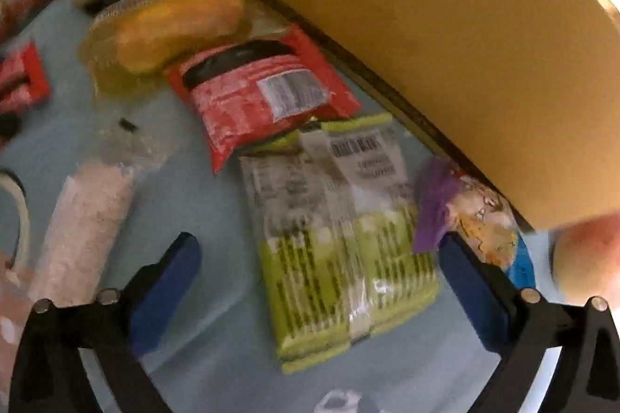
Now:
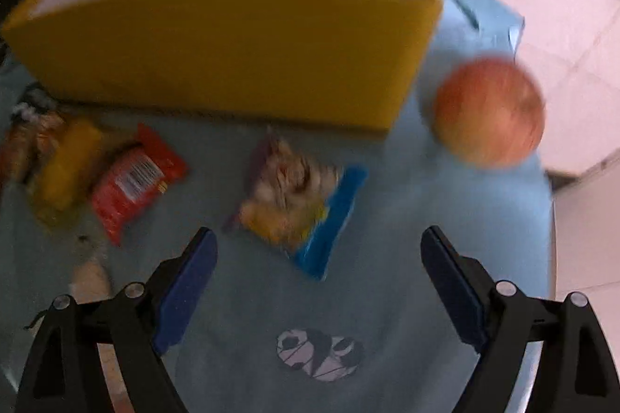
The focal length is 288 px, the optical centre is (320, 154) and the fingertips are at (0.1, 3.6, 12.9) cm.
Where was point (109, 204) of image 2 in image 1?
[235, 105]
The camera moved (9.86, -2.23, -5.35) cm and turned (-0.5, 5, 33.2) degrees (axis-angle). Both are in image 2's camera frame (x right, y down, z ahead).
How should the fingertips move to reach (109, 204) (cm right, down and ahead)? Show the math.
Match in image 1: (235, 105)
Lens distortion: too large to triangulate
Estimated depth: about 15.1 cm
Right of the camera: about -14.0 cm
Down from the camera: about 3.3 cm
From the fingertips = (right, down, depth) - fingertips = (-14.0, 3.3, 15.1) - (0.1, 3.6, 12.9) = (-14.1, -0.3, 2.2) cm
Would closing now pinch that exact spot? no
